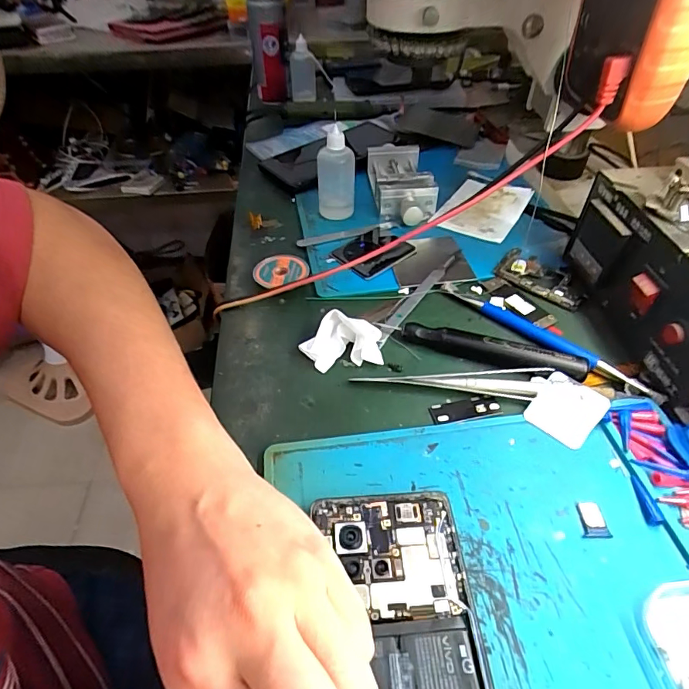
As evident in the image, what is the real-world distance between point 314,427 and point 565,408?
0.157 meters

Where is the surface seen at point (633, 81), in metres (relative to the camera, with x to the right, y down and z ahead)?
(0.158, -0.143, 0.246)

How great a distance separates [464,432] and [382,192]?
0.836 feet

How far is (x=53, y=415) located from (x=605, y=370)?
1.319m

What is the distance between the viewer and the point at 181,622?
0.155 m

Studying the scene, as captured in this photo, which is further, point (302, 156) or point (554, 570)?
point (302, 156)

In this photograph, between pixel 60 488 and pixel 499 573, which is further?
pixel 60 488

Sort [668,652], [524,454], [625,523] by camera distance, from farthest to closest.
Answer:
[524,454]
[625,523]
[668,652]

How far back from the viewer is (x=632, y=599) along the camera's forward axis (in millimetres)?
212

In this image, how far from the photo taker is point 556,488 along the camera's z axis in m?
0.251

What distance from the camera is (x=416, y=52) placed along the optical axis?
13.55 inches

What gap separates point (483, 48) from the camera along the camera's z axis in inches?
29.35

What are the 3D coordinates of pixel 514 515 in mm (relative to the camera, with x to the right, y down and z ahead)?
(91, 92, 242)

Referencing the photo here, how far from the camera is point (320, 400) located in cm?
30.2

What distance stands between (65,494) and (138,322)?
3.356 ft

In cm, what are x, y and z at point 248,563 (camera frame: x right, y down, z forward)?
(-3.5, 8.1, 16.6)

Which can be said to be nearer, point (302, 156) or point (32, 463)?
point (302, 156)

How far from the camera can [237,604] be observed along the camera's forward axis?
0.505 feet

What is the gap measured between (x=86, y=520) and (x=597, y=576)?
1.090 meters

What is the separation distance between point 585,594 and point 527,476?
0.061 meters

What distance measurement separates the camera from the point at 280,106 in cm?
61.4

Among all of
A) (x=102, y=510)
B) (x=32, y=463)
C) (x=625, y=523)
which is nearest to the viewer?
(x=625, y=523)

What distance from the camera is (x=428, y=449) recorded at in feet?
0.883
